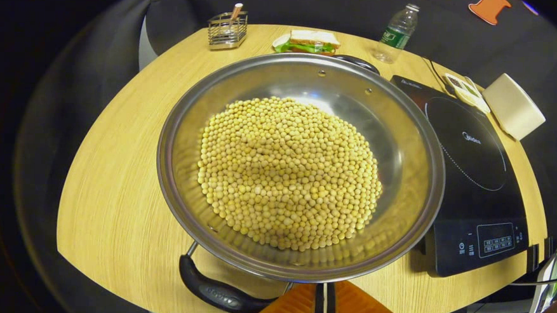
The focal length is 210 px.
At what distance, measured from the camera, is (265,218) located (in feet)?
0.51

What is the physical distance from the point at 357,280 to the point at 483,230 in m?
0.16

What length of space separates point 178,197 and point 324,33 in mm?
481

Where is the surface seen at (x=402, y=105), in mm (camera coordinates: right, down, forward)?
(128, -68, 180)

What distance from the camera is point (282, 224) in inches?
6.02

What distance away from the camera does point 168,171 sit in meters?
0.14

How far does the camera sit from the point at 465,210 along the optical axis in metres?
0.13

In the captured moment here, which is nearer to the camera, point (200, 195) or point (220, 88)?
point (200, 195)

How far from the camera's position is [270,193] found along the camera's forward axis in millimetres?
169

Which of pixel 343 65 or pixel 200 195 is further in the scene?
pixel 343 65

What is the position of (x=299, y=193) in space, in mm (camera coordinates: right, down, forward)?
(18, 36, 168)

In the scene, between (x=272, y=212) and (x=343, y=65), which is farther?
(x=343, y=65)

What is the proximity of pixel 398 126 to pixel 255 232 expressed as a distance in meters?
0.18

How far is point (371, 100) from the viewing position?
0.671 feet

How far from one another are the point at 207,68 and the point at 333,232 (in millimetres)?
374

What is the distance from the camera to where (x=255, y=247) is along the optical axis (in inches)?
5.33

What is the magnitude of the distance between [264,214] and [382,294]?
0.484ft

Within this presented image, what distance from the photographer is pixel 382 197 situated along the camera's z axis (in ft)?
0.54

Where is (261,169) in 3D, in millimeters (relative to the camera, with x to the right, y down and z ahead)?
(-15, 13, 181)

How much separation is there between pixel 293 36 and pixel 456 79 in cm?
48.7

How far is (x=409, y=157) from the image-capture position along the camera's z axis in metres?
0.17
